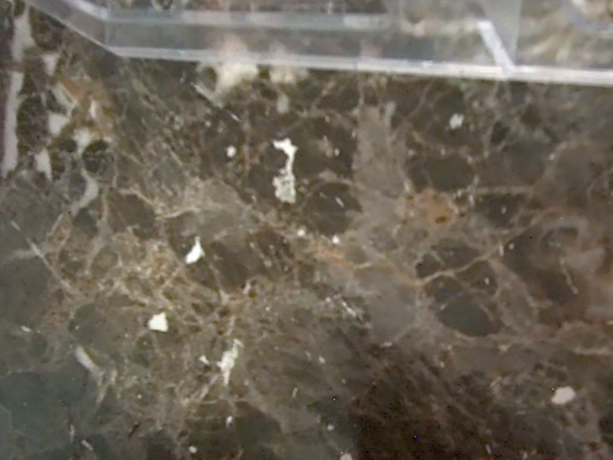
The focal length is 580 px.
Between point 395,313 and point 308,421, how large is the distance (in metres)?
0.03

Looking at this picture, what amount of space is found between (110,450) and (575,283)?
130 mm

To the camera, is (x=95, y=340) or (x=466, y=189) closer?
(x=466, y=189)

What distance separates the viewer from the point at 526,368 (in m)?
0.10

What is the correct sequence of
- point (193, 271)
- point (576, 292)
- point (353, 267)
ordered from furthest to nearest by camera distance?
point (193, 271)
point (353, 267)
point (576, 292)

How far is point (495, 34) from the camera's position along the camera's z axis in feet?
0.35

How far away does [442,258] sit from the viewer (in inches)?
4.39

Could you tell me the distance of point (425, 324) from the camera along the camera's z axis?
113 mm

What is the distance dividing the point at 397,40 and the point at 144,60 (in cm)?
6.6

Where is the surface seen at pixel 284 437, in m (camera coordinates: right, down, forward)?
(-0.005, 0.044, 0.132)

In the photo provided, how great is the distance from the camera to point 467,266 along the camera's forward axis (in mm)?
108

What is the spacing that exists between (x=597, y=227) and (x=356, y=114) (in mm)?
53

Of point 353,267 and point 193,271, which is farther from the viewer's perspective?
point 193,271

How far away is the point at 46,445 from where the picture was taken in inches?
7.07

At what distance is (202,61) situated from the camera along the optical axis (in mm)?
146

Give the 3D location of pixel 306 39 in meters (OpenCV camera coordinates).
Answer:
(0.002, -0.035, 0.130)

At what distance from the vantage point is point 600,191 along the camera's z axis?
0.10 m

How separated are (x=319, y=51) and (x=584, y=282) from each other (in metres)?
0.07

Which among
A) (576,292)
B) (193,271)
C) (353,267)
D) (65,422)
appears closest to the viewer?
(576,292)

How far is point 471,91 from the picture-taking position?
4.31 inches

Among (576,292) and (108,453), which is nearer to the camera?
(576,292)

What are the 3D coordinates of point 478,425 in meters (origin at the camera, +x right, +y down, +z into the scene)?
(0.033, 0.035, 0.106)
